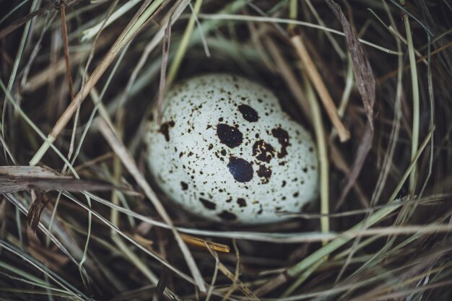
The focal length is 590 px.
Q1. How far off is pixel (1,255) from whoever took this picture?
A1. approximately 10 centimetres

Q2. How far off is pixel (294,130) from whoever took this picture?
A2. approximately 10 centimetres

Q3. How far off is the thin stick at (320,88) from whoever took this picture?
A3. approximately 11 centimetres

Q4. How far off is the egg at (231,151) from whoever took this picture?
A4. approximately 10 centimetres

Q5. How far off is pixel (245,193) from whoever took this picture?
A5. approximately 10 centimetres

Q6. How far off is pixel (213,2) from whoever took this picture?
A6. approximately 11 centimetres

